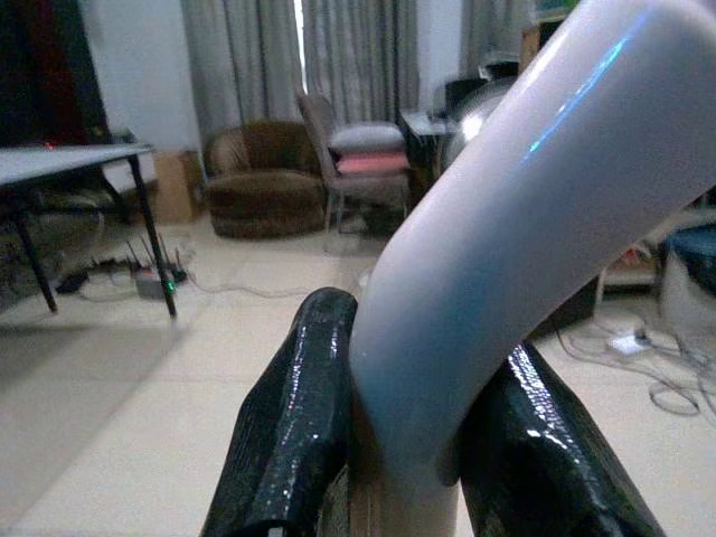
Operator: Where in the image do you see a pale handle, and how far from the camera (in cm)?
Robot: (505, 224), 6 cm
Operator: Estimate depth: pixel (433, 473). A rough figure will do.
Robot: Pixel (433, 473) is at a depth of 7 cm.
